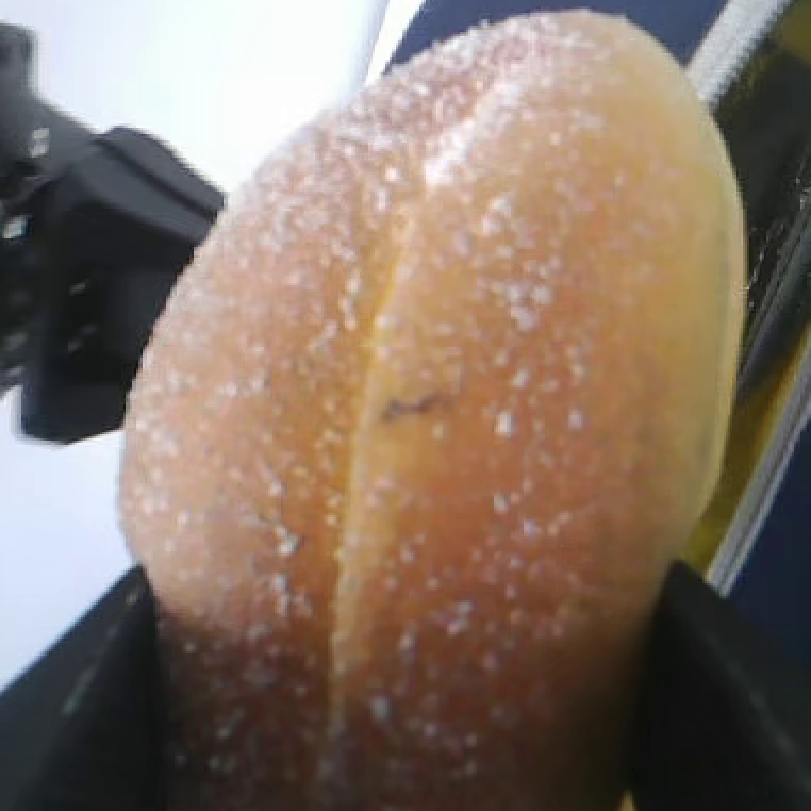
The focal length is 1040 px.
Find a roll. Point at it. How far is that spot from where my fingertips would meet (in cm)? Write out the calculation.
Where the fingertips would meet: at (403, 629), depth ~ 12.1 cm
Roll: at (431, 428), depth ~ 9.3 cm
Forward = object depth - fingertip depth = 9.3 - 12.1 = -2.8 cm
Right of the fingertips ~ 0.3 cm
Down from the fingertips ~ -2.4 cm
Distance = sqrt(forward**2 + right**2 + down**2) = sqrt((-2.8)**2 + 0.3**2 + (-2.4)**2) = 3.7 cm
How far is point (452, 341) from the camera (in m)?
0.094
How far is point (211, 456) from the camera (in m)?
0.099
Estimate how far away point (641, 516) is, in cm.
9.9
